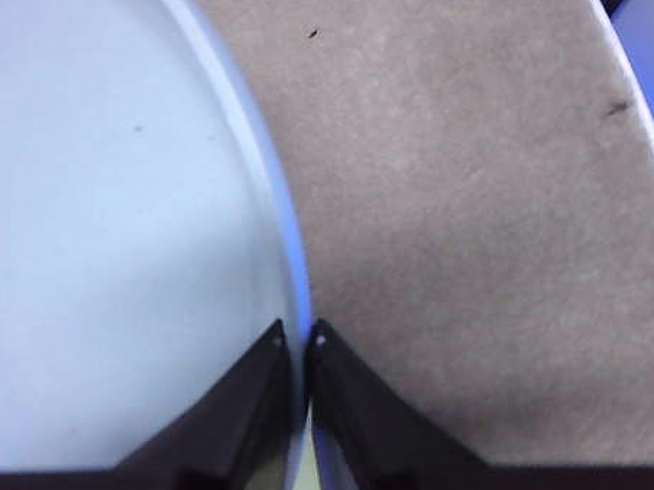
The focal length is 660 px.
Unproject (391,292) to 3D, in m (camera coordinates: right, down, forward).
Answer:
(0.030, 0.023, 0.314)

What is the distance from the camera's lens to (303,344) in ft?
0.400

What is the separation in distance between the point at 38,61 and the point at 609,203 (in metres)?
0.217

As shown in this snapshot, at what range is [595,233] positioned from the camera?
0.270 m

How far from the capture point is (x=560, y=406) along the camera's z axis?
272 millimetres

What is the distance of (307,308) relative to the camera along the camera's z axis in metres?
0.125

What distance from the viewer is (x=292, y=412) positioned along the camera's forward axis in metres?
0.125

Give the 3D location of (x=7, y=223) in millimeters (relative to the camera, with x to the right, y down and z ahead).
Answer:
(-87, -6, 176)

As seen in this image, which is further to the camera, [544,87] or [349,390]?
[544,87]

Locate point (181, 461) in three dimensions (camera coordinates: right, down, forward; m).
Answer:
(-0.018, 0.026, 0.081)

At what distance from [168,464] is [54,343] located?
11.1 cm

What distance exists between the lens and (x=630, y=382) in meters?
0.260

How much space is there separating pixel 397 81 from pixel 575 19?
3.29 inches

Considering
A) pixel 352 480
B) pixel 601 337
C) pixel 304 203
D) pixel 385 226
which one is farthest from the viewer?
pixel 304 203

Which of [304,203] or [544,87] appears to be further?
[304,203]

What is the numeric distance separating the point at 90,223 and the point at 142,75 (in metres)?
0.042

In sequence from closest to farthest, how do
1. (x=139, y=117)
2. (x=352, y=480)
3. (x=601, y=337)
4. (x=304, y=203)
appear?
(x=352, y=480) → (x=139, y=117) → (x=601, y=337) → (x=304, y=203)

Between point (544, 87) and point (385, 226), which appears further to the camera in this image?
point (385, 226)

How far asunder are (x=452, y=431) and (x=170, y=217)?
191mm

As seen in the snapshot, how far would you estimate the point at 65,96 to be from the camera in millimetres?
155

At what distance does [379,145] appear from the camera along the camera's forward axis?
325 mm

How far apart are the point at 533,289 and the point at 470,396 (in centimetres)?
5.3

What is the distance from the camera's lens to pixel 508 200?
29.0 centimetres
